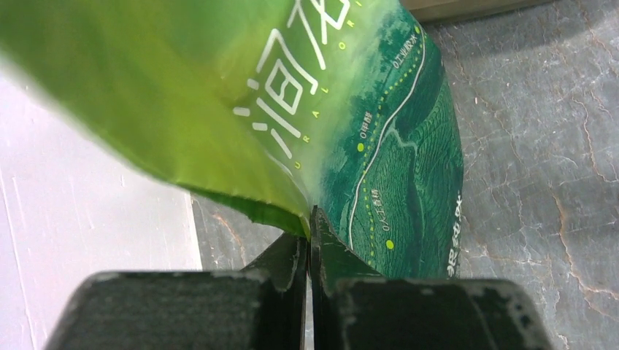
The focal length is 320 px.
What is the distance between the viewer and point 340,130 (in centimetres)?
16.5

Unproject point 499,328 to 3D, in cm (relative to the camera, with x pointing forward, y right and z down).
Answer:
(3.0, 1.8, 1.5)

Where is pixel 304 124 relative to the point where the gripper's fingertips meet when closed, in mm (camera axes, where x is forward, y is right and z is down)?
(6, -3, -44)

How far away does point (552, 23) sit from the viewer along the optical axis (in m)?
0.251

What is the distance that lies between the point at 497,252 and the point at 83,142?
54.0 cm

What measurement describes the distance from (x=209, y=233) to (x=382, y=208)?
436mm

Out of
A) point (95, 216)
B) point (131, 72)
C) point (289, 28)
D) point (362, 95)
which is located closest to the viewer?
point (131, 72)

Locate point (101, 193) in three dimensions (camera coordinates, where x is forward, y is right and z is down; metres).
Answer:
(0.462, -0.316, 0.027)

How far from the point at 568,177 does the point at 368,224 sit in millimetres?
202

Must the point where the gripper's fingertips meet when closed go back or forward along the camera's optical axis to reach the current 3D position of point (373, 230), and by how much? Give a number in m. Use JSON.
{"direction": "forward", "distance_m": 0.024}

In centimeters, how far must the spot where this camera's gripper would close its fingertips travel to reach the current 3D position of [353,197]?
3.0

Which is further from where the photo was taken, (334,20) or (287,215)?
(334,20)

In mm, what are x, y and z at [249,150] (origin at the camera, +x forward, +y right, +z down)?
(125, -26, -10)

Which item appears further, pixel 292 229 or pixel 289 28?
pixel 289 28

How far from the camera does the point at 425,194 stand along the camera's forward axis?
7.72 inches

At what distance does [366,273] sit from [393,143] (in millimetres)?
120

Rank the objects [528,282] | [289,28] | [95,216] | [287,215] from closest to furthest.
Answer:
[287,215]
[289,28]
[528,282]
[95,216]

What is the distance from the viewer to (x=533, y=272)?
0.280 metres

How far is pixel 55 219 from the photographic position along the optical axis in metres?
0.418

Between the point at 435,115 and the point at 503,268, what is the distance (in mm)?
181

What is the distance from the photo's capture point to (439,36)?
299mm

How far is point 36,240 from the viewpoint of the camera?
40.2 cm

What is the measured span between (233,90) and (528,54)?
258 millimetres

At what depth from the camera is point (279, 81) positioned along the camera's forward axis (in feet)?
0.485

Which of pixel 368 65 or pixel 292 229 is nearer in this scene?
pixel 292 229

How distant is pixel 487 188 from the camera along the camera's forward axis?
293 millimetres

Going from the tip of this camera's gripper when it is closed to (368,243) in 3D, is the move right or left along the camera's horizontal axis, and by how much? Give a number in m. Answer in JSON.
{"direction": "right", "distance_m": 0.031}
